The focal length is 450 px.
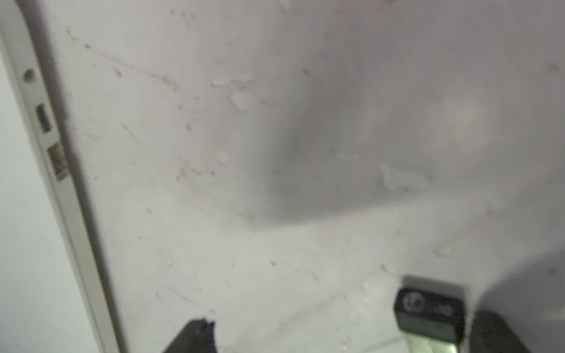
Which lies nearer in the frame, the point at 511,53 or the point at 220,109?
the point at 511,53

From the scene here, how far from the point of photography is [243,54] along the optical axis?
0.286 ft

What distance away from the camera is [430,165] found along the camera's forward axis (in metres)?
0.08

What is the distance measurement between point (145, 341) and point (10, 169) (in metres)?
0.09

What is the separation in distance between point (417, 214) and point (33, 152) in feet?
0.32

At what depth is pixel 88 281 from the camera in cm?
17.0

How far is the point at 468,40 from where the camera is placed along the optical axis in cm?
6.3

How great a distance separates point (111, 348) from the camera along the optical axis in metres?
0.20

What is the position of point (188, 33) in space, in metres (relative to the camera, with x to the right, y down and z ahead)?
(-0.019, -0.027, 0.091)

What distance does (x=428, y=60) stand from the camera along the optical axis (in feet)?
0.22

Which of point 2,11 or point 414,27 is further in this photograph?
point 2,11

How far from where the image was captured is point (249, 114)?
96 millimetres

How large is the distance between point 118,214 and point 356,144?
9.3cm

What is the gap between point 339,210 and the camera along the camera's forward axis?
100mm

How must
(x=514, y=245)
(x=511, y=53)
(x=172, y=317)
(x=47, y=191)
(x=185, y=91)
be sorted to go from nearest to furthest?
(x=511, y=53)
(x=514, y=245)
(x=185, y=91)
(x=47, y=191)
(x=172, y=317)

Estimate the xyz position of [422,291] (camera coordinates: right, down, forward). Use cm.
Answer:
(3.1, 2.3, 10.1)

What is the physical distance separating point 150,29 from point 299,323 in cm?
8.4

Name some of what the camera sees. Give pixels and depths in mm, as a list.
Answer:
- wireless mouse receiver (428, 311): 100 mm
